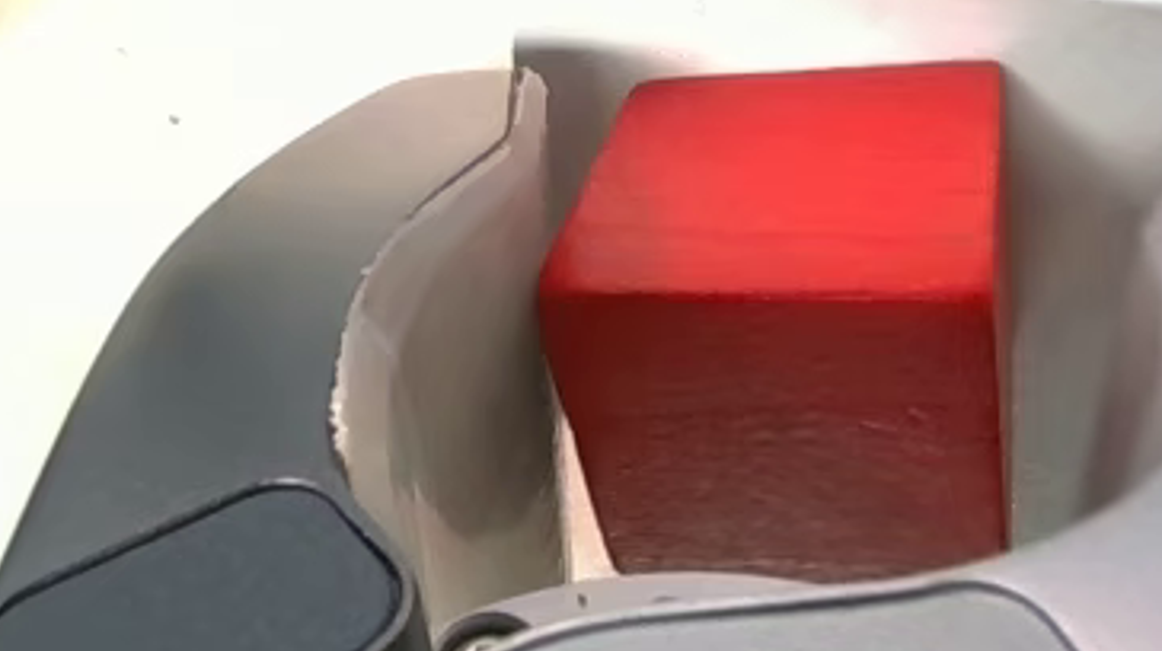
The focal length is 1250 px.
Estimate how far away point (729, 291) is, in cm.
10.8
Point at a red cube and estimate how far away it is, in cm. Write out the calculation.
Position in the image: (770, 282)
Opposite edges: (544, 327), (1000, 320)
Size in the image = sqrt((1000 - 544)^2 + (327 - 320)^2) = 456 px
Physical size ≈ 4.0 cm
Depth = focal length * physical size / size in the image = 1250 * 4.0 / 456 = 11.0 cm
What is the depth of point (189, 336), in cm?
8.7
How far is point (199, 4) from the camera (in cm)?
15.8
